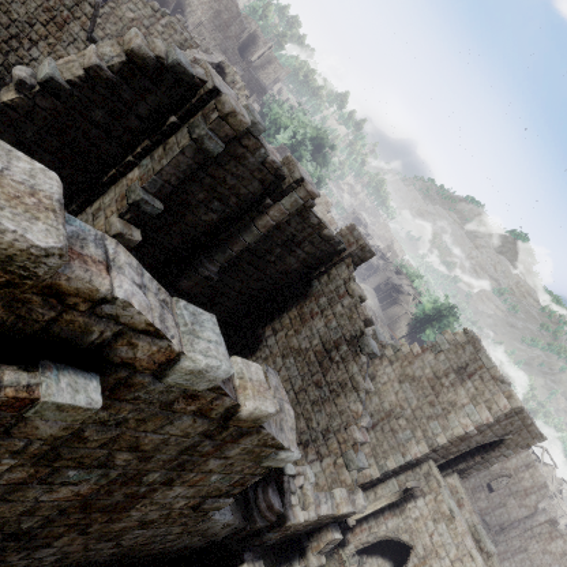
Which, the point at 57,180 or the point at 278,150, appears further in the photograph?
the point at 278,150

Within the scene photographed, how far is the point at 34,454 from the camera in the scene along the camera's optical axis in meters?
4.38

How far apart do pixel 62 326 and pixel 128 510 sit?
197 inches

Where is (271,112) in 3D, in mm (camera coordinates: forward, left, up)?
(67336, 1597, 25694)

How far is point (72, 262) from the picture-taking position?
9.39ft

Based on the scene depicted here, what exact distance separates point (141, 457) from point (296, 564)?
12.3m

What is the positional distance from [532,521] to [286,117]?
2361 inches

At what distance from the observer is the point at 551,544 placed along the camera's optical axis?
37134 millimetres

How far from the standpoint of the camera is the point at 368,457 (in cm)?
1959

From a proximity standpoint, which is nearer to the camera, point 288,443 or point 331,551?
point 288,443

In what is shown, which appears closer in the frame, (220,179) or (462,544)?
(220,179)

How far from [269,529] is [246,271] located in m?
9.98

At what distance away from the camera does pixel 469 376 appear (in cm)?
1873

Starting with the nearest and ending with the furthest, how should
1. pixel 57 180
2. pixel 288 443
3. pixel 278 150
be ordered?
1. pixel 57 180
2. pixel 288 443
3. pixel 278 150

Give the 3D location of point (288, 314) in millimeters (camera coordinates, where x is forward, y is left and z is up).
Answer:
(19316, -251, -1407)

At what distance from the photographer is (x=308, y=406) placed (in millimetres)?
16987

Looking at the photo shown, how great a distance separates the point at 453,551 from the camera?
1675cm

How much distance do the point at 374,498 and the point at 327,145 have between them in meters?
69.2

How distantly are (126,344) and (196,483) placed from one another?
4.32 meters

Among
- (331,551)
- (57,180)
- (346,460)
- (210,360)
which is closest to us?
(57,180)

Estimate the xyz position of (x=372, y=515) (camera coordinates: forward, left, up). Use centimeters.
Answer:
(1926, -409, -1061)

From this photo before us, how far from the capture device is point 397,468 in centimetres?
1882

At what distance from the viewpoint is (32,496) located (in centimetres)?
517
